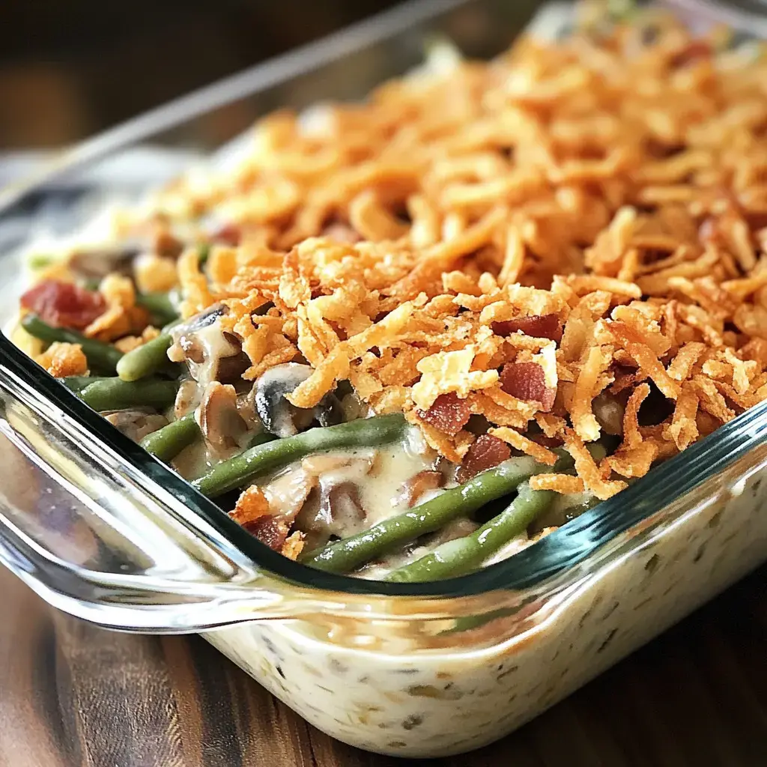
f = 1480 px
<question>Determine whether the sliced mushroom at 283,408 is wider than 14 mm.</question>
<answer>Yes</answer>
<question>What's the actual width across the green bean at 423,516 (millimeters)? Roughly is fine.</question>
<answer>8</answer>
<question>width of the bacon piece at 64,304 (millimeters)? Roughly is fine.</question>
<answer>17</answer>
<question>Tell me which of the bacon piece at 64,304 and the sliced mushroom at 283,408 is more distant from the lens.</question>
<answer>bacon piece</answer>
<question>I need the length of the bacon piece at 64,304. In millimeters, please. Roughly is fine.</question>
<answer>31</answer>
